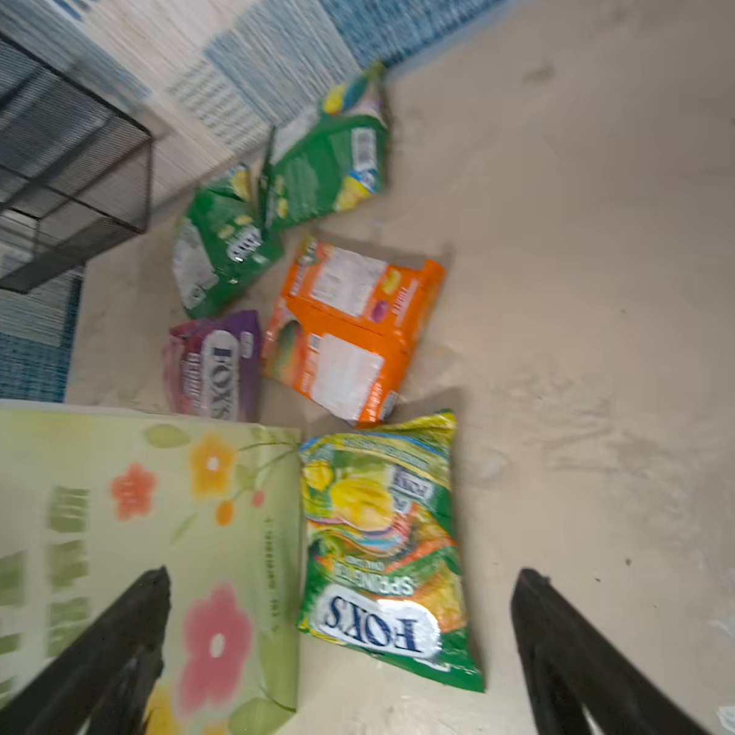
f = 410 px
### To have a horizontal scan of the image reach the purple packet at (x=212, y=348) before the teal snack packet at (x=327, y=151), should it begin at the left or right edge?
Left.

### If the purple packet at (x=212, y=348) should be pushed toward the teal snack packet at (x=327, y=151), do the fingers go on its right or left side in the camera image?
Left.

